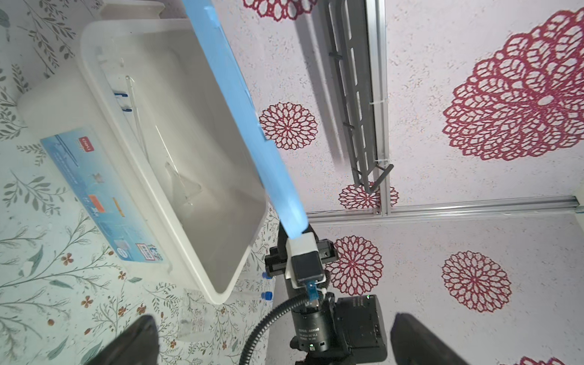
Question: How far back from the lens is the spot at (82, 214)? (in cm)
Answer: Looks like 33.6 centimetres.

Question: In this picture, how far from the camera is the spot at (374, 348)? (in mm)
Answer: The depth is 320 millimetres.

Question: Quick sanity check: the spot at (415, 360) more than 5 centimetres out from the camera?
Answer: yes

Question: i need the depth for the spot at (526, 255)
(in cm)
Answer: It's about 77.0 centimetres away.

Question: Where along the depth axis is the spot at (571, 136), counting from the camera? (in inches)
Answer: Roughly 24.4 inches.

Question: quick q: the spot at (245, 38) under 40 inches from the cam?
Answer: yes

